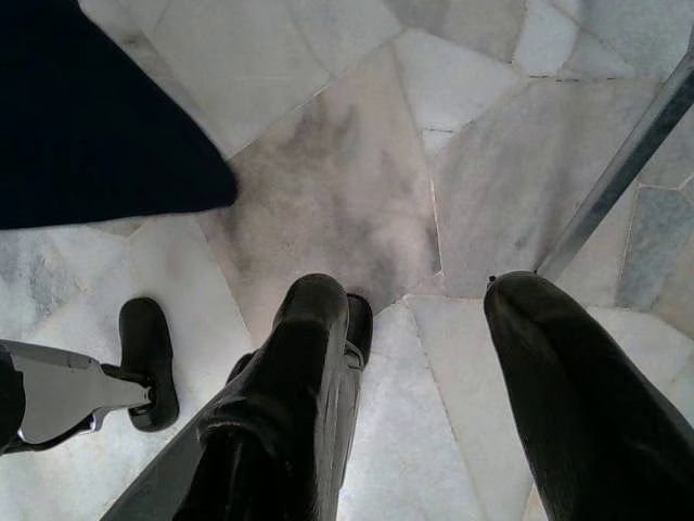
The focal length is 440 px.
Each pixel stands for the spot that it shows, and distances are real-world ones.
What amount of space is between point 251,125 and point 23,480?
25.76 inches

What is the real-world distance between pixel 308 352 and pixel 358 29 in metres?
0.66

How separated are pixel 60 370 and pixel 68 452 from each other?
36.3 centimetres

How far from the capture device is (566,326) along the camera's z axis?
0.07m

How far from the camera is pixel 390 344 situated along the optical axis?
0.63 m

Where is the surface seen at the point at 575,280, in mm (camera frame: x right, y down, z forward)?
(318, 36, 608)

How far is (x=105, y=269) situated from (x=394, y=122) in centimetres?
48.6

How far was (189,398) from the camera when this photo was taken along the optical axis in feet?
2.14

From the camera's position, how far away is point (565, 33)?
0.61 m

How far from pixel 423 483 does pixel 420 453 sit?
0.146 ft

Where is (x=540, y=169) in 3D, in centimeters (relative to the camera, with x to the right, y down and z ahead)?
(27.0, -11.9, 61.0)

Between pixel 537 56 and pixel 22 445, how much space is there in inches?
29.24

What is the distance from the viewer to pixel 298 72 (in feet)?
2.09

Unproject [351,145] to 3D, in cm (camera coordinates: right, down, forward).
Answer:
(0.6, -15.7, 63.1)

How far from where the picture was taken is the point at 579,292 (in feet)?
2.00

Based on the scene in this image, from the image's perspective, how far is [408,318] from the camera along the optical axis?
2.050ft

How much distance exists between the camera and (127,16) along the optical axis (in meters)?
0.66

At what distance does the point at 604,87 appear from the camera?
23.81 inches
